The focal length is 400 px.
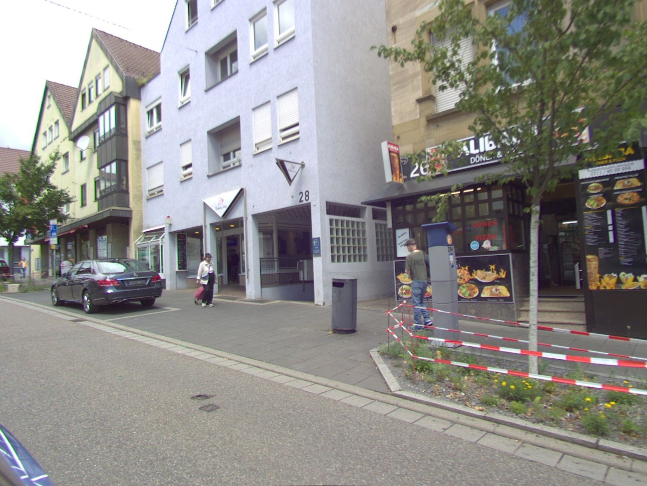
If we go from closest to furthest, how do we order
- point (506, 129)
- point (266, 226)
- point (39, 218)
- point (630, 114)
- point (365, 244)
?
point (630, 114) < point (506, 129) < point (365, 244) < point (266, 226) < point (39, 218)

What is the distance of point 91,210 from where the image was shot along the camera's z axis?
77.5 ft

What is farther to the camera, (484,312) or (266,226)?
(266,226)

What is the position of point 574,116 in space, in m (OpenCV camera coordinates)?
(2.22, -1.09, 3.55)

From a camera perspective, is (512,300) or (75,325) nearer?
(512,300)

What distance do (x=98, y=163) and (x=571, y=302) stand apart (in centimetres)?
2193

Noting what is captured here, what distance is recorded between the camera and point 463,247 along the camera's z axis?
10.5m

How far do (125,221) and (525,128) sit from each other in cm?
2030

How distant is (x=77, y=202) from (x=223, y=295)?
631 inches

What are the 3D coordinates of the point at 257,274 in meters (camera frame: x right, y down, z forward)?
(-2.15, 1.00, 13.22)

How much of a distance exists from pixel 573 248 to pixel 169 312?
1128cm

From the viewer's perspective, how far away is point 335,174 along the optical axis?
11.8 metres

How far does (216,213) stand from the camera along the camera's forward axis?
14.3m

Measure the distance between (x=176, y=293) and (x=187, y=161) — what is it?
5.18 meters

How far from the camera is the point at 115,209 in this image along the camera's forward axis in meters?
19.2

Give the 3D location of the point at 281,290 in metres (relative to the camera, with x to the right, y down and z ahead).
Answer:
(-1.47, 1.62, 14.15)

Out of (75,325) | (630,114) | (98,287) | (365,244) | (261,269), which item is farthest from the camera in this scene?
(261,269)

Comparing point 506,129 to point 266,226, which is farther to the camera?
point 266,226

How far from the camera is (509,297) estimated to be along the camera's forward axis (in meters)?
7.76

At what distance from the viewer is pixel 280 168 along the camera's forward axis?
1231cm

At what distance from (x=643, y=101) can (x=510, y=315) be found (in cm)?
531

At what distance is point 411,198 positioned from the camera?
925 cm

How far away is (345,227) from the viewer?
39.1ft
